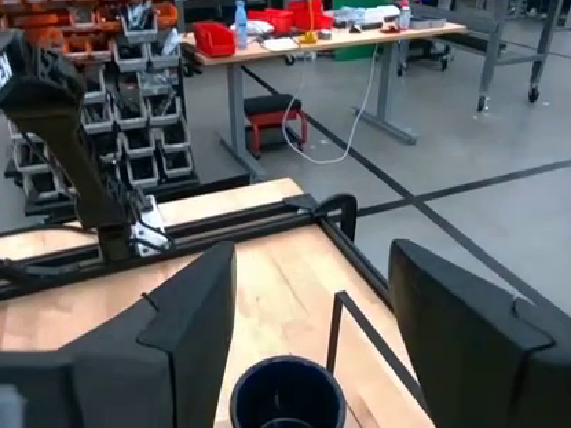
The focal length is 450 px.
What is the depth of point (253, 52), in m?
2.29
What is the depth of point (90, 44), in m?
2.09
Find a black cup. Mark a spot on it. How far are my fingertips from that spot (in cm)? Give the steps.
Where the fingertips would meet: pixel (311, 258), depth ~ 10.9 cm
Black cup: pixel (286, 395), depth ~ 44.5 cm
Ahead = object depth - fingertip depth = 44.5 - 10.9 = 33.6 cm
Right of the fingertips ~ 0.8 cm
Down from the fingertips ~ 19.6 cm
Total distance = sqrt(ahead**2 + right**2 + down**2) = sqrt(33.6**2 + 0.8**2 + 19.6**2) = 38.9 cm
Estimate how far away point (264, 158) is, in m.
2.92
